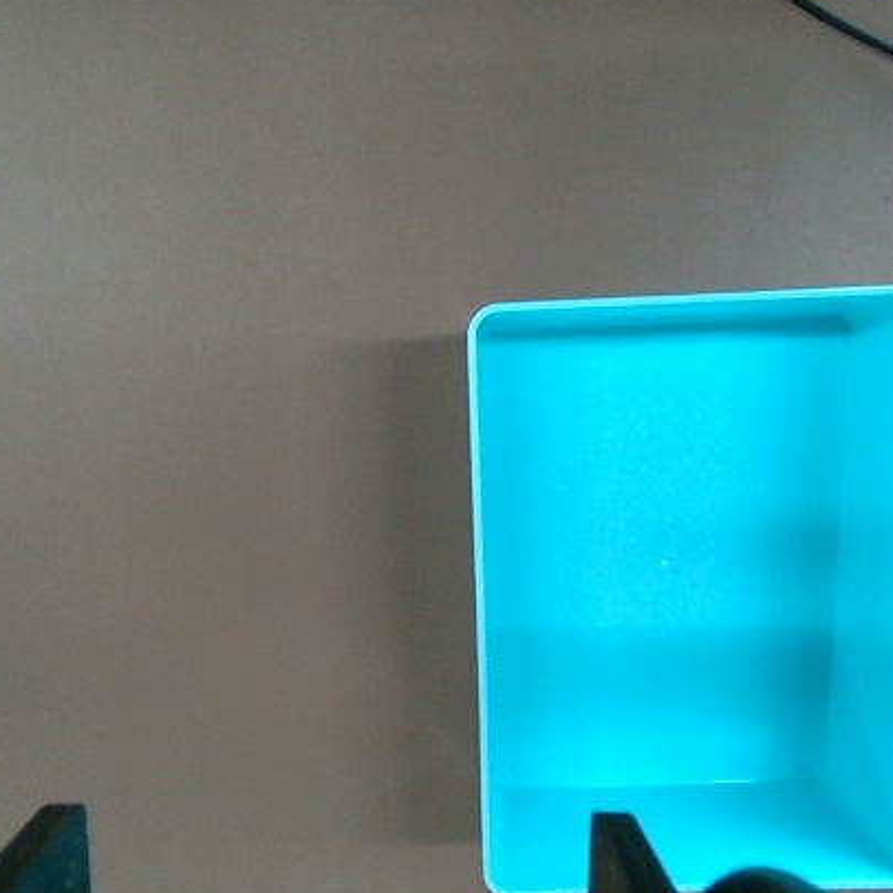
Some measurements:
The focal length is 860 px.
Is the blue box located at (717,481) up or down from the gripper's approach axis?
You'd move up.

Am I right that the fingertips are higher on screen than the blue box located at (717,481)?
No.

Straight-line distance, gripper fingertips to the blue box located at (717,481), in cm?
The fingertips are 41.7 cm from the blue box.

